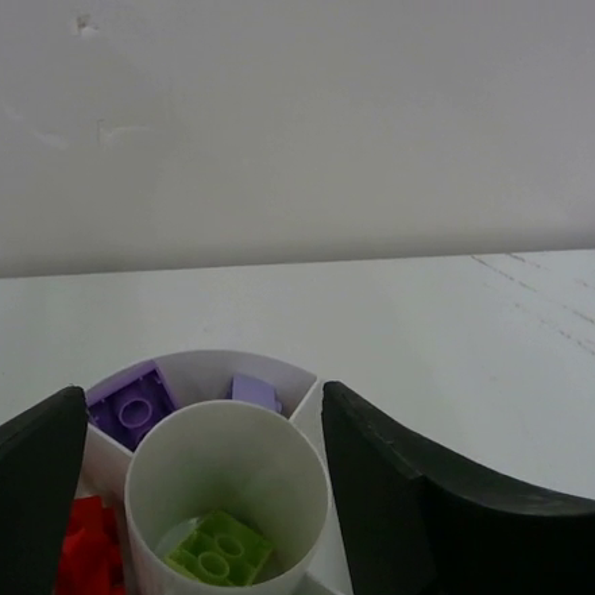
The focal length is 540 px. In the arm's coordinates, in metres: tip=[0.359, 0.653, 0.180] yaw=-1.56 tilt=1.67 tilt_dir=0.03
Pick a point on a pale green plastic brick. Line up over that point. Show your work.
Pale green plastic brick: at (224, 553)
Where the gripper would land: (184, 529)
Offset right in the image ≈ 0.016 m
Offset up in the image ≈ -0.010 m
Image right, in the arm's axes = (cos(yaw), sin(yaw)) = (cos(-1.56), sin(-1.56)) = (0.011, -1.000)
Image up, in the arm's axes = (-sin(yaw), cos(yaw)) = (1.000, 0.011)
Move = offset right × image right + offset up × image up = 0.016 × (0.011, -1.000) + (-0.010) × (1.000, 0.011) = (-0.010, -0.016) m
Target = tip + move = (0.359, 0.653) + (-0.010, -0.016) = (0.349, 0.637) m
Distance to move = √((-0.010)² + (-0.016)²) = 0.019 m
Lined up before the move (within 0.02 m)? 0.019 < 0.02, so yes
